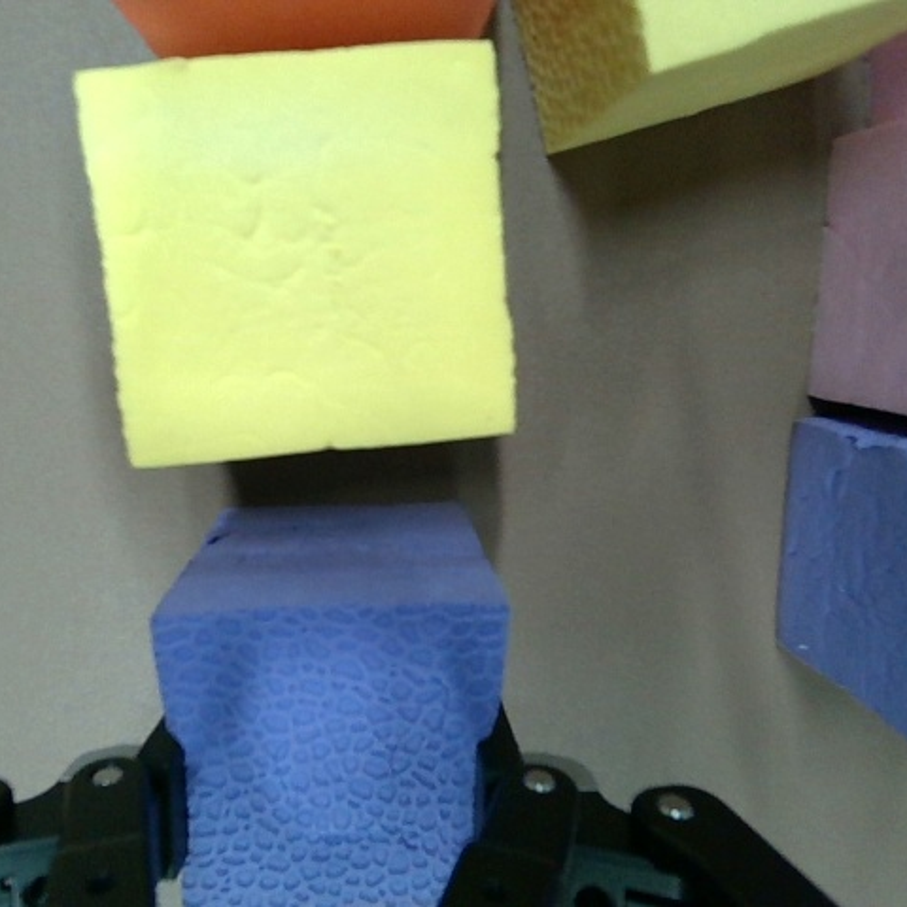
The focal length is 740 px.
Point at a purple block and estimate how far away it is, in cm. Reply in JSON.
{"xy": [333, 637], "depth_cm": 12.1}
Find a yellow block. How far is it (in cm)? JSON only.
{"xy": [299, 225], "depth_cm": 11.0}
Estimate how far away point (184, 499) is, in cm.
17.6
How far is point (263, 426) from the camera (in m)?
0.116
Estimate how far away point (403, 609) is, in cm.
12.0
